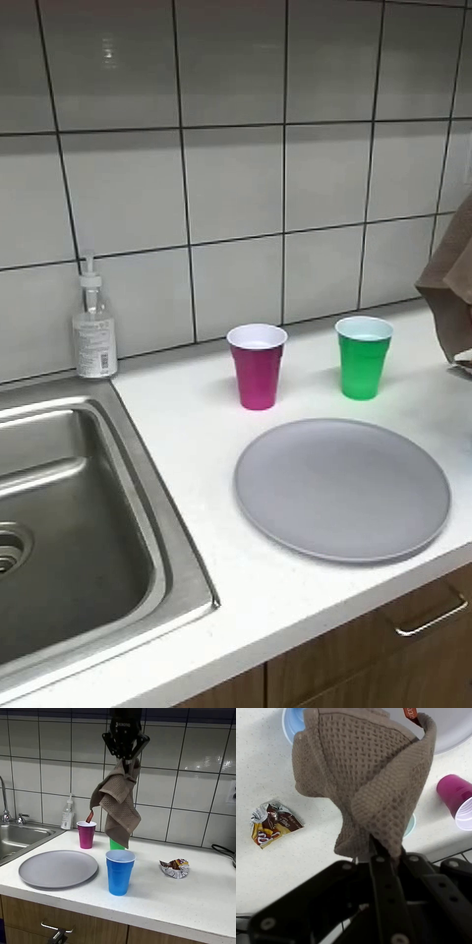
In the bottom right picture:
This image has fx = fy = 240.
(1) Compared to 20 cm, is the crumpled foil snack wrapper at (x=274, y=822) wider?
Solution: Nope.
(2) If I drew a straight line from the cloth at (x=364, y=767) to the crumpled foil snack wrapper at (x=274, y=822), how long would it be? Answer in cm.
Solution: approx 39.3 cm
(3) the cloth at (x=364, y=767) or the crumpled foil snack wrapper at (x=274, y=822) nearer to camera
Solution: The nearer one is the cloth.
